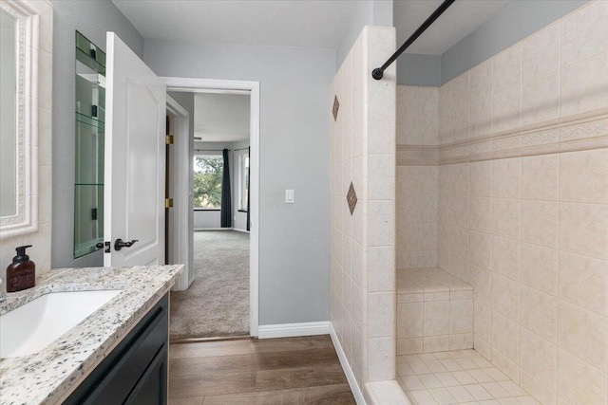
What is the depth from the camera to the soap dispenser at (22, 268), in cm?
105.4
